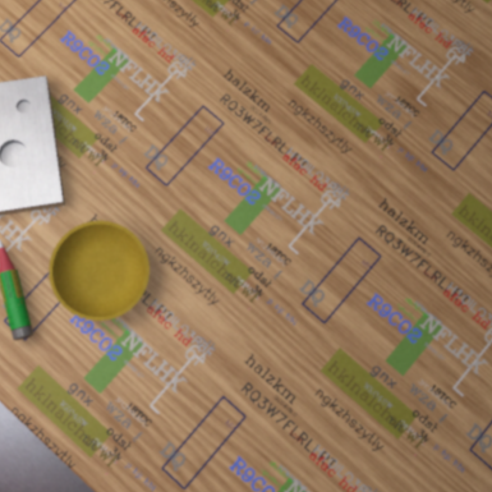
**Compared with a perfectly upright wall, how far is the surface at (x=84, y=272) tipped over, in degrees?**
90

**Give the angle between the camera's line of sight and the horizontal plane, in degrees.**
79

